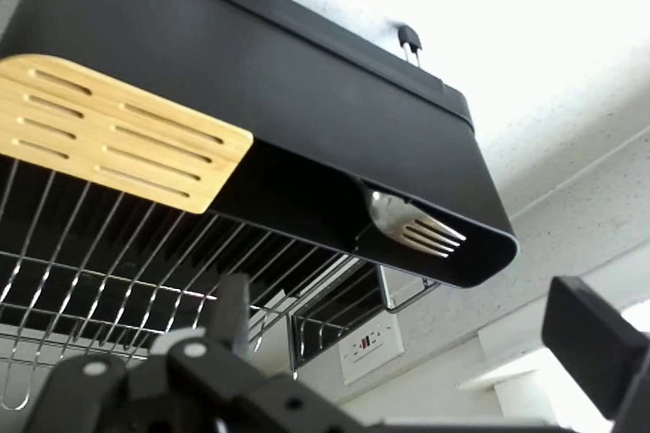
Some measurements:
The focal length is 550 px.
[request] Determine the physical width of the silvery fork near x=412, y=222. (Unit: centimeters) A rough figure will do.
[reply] Approx. 2 centimeters
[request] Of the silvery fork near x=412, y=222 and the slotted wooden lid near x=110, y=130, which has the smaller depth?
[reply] The slotted wooden lid
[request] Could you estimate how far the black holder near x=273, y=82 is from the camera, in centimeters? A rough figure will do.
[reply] Approx. 28 centimeters
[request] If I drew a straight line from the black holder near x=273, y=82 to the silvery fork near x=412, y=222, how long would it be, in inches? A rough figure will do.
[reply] Approx. 4 inches
